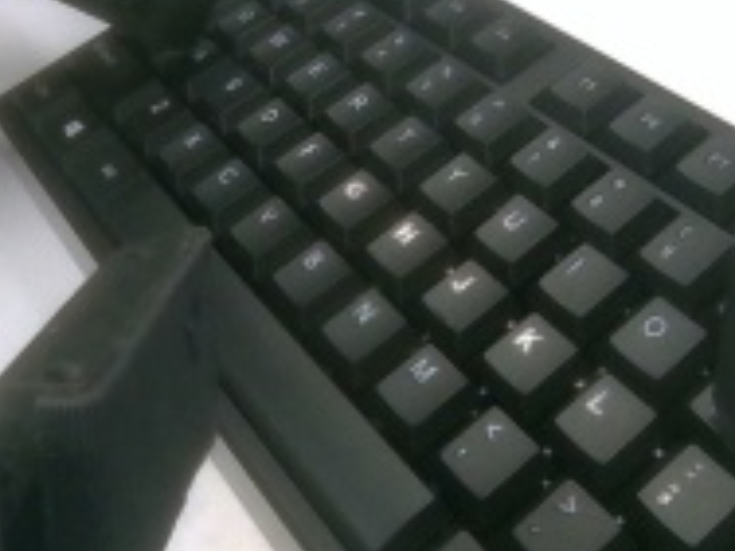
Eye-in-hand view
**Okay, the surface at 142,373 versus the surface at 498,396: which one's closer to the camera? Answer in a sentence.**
Looking at the surface at 142,373 and the surface at 498,396, what sits nearer the lens is the surface at 142,373.

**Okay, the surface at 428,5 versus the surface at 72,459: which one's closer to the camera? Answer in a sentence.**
Looking at the surface at 428,5 and the surface at 72,459, what sits nearer the lens is the surface at 72,459.

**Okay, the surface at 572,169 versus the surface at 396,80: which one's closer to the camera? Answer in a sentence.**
Looking at the surface at 572,169 and the surface at 396,80, what sits nearer the lens is the surface at 572,169.

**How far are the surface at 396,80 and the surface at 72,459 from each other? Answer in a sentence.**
A straight line from the surface at 396,80 to the surface at 72,459 would be 16.4 cm long.

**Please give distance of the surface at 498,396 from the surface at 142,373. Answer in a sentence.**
Going straight from the surface at 498,396 to the surface at 142,373 covers 9.7 cm.

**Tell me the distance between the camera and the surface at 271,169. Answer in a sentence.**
As far as I can tell, the surface at 271,169 is 20.5 cm from the camera.

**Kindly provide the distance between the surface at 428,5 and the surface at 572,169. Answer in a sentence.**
The actual distance between the surface at 428,5 and the surface at 572,169 is close to 7.7 cm.

